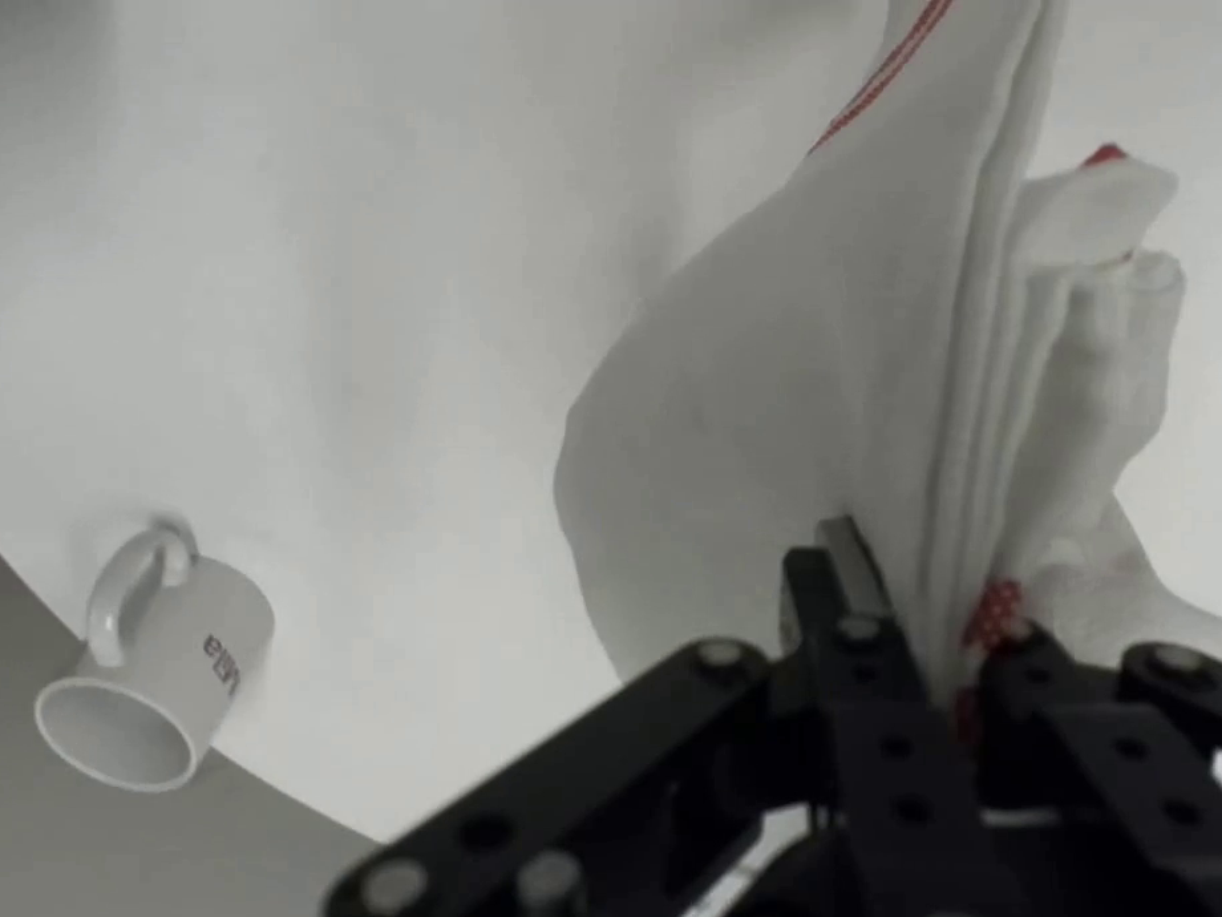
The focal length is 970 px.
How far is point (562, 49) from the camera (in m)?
0.377
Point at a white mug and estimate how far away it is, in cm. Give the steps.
Location: (193, 646)
Edges: (87, 624), (231, 707)
Apparent span = sqrt((231 - 87)**2 + (707 - 624)**2) = 166 px
Real span ~ 8.4 cm
Depth = focal length * real span / apparent span = 970 * 8.4 / 166 = 49.1 cm
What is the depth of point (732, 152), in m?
0.391
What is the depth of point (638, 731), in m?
0.105
